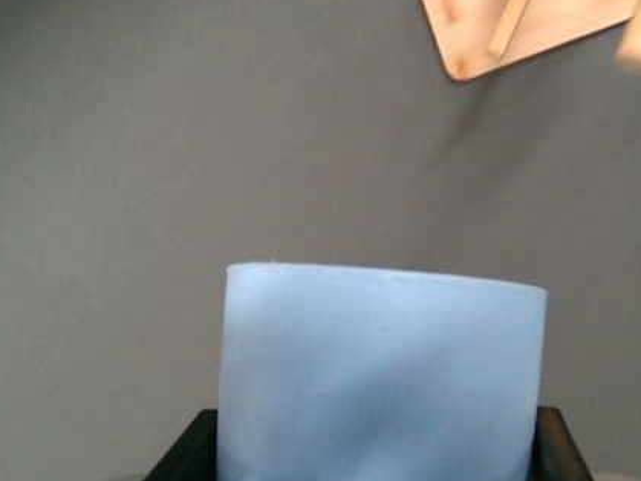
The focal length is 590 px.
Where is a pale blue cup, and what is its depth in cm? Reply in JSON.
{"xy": [380, 392], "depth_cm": 11.2}
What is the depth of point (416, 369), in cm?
11.2
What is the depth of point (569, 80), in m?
0.464
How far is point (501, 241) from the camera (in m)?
0.497
